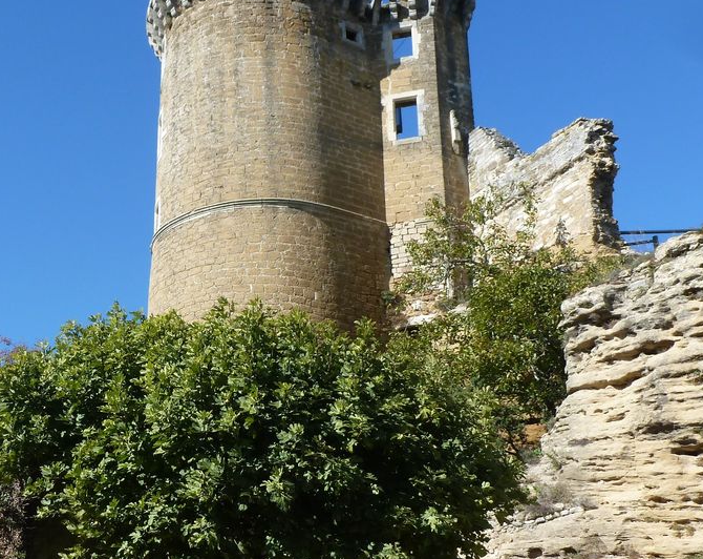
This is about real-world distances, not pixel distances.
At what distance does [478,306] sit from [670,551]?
261 inches

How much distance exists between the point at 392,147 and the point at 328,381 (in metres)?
12.7

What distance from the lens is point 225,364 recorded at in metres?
11.8

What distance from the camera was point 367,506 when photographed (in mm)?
11312

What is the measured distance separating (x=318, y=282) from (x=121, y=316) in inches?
310

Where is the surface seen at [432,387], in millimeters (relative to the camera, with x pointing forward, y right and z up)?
(12713, 1019, -1345)

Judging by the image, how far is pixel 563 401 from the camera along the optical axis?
44.3ft

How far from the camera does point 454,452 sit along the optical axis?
12.0 meters

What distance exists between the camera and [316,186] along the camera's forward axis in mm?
22280

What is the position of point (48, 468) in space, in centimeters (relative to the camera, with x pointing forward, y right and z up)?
(1221, -363, -225)

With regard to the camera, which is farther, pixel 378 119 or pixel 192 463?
pixel 378 119

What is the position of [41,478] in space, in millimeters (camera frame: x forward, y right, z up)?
(12982, -3949, -2530)

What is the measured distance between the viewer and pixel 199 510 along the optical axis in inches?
434

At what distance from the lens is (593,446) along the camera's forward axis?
12.7 metres

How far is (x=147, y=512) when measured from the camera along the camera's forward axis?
11085 mm

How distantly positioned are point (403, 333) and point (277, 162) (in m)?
4.79

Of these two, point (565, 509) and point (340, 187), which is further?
point (340, 187)

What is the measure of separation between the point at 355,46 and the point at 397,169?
332cm

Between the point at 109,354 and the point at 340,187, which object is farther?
the point at 340,187

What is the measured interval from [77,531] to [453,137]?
48.8 ft

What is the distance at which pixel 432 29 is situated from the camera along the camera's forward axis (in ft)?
81.3
